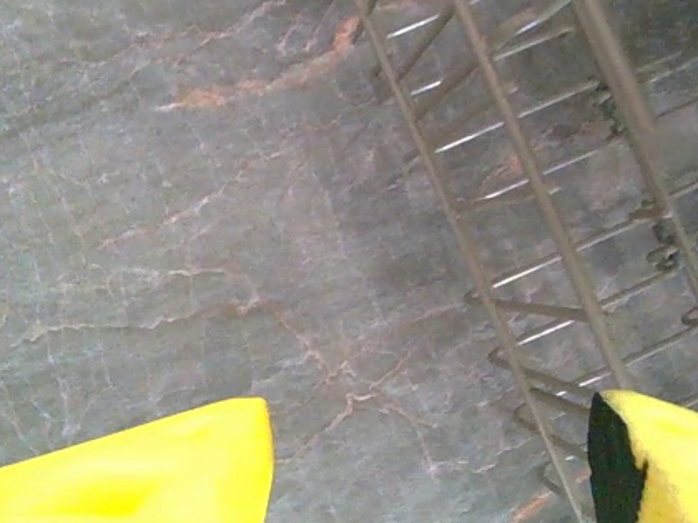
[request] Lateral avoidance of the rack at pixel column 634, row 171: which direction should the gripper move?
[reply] left
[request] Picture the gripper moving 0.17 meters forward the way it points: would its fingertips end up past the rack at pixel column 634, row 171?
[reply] no
